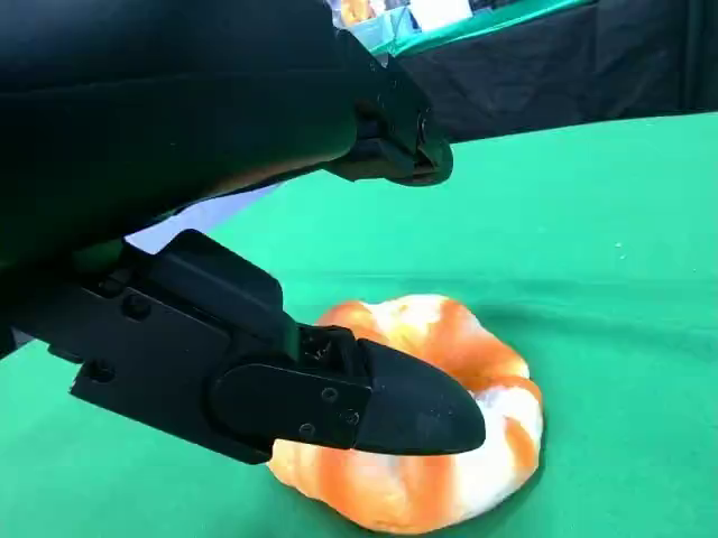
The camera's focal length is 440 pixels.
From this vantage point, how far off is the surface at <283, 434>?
3.5 inches
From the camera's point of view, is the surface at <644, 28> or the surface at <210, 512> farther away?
the surface at <644, 28>
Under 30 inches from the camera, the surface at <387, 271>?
yes
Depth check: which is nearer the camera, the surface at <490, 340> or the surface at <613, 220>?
the surface at <490, 340>
